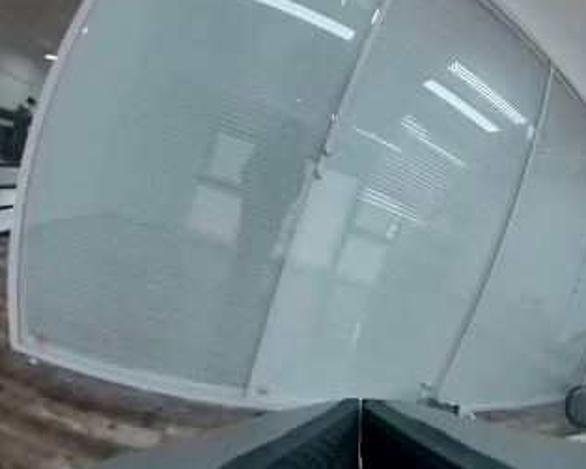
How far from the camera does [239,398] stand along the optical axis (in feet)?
3.925

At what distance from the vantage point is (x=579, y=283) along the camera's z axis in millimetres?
1458

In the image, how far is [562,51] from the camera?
1.132m

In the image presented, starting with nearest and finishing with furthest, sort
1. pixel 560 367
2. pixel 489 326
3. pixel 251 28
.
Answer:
pixel 251 28, pixel 489 326, pixel 560 367

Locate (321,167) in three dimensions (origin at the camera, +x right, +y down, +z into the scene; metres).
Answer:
(0.107, -0.264, 1.091)

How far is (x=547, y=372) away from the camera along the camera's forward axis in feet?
5.171

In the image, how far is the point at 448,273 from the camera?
1.251 meters

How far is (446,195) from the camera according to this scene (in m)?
1.184

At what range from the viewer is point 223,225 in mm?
1085

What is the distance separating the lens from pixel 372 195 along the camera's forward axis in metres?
1.137

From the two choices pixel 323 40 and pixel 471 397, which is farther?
pixel 471 397

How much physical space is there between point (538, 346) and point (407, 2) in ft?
7.754

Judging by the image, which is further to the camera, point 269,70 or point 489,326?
point 489,326

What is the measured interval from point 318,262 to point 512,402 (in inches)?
80.15

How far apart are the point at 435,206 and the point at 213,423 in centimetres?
137.6

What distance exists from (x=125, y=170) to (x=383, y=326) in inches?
49.57

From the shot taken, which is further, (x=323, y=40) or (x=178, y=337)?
(x=178, y=337)

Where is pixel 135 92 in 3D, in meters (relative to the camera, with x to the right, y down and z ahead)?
(-0.587, -0.514, 0.960)

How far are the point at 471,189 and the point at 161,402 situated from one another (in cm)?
173.2

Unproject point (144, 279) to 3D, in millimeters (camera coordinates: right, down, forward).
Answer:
(-584, 164, 1075)

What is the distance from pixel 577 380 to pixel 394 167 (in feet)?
10.103

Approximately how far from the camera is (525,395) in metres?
1.572

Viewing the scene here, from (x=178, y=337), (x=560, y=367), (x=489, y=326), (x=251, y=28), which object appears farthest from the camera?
(x=560, y=367)
